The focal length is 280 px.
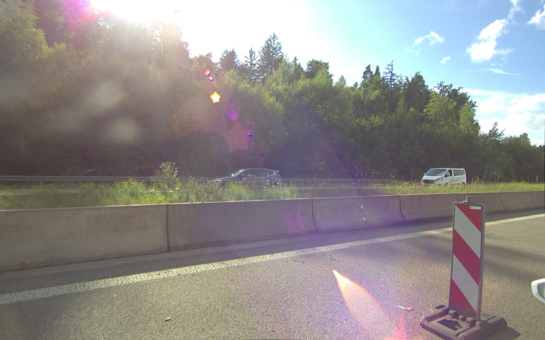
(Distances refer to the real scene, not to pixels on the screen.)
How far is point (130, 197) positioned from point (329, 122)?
3006cm

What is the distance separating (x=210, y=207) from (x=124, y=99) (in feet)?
69.8

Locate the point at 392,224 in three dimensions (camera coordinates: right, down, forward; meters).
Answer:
(3.54, 1.51, 8.38)

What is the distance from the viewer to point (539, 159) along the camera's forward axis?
70941 millimetres

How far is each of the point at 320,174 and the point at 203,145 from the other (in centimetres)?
1563

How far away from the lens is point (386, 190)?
998cm

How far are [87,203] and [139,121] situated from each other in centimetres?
2089

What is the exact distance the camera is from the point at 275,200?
21.7ft

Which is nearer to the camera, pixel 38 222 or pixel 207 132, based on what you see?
pixel 38 222

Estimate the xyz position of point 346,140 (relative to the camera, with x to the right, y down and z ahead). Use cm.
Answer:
(910, -380, 3540)

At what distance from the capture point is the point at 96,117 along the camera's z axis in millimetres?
22526

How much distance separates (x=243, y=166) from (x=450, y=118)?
129 feet

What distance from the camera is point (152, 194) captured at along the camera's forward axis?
557 centimetres

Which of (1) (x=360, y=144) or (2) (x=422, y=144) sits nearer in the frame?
(1) (x=360, y=144)

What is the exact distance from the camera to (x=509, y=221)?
8845mm

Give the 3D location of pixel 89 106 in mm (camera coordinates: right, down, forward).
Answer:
(-15335, -5260, 23134)

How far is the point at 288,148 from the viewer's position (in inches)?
1360

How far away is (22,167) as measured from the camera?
70.0 ft

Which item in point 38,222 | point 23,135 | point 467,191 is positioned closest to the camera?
point 38,222

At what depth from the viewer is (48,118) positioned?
66.9ft

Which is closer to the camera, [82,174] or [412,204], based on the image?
[412,204]

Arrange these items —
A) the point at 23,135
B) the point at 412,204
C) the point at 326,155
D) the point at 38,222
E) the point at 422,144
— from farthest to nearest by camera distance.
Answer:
the point at 422,144 → the point at 326,155 → the point at 23,135 → the point at 412,204 → the point at 38,222

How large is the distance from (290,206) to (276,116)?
25076mm
